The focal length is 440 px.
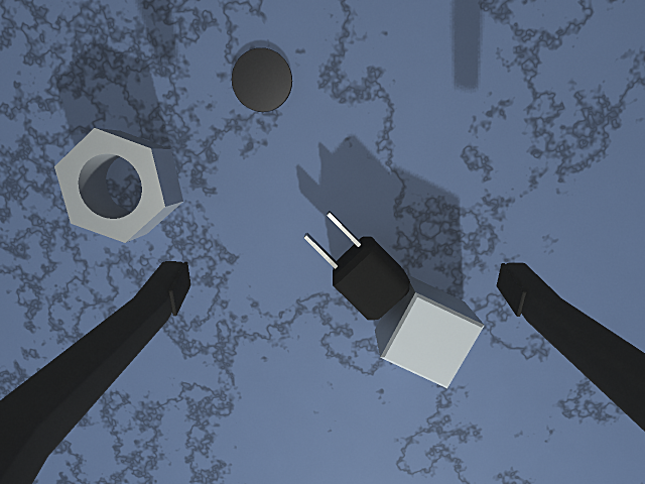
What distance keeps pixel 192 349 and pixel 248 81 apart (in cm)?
12.0

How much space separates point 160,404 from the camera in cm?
20.8

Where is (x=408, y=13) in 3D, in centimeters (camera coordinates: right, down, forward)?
(3.4, -8.9, 17.1)

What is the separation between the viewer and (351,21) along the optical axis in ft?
0.565

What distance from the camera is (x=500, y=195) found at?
7.21 inches

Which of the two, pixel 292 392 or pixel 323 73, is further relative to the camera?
pixel 292 392

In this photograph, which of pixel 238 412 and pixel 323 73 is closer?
pixel 323 73

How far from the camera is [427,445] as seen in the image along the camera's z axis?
20.7cm

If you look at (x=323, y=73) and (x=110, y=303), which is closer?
(x=323, y=73)

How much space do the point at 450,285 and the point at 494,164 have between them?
0.054m

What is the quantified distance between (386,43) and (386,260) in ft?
0.281

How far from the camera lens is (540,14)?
0.169 meters

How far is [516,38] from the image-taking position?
17.1 centimetres

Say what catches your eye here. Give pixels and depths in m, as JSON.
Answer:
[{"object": "nut", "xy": [94, 193], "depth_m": 0.178}, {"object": "block", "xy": [427, 333], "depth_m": 0.165}, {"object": "charger", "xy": [366, 274], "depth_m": 0.164}, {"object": "coin", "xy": [261, 80], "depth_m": 0.176}]

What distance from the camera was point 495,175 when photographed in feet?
0.596

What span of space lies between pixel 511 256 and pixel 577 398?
0.075m

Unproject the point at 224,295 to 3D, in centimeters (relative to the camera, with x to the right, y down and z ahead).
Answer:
(-4.4, 2.4, 19.6)

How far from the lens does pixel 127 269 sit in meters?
0.195
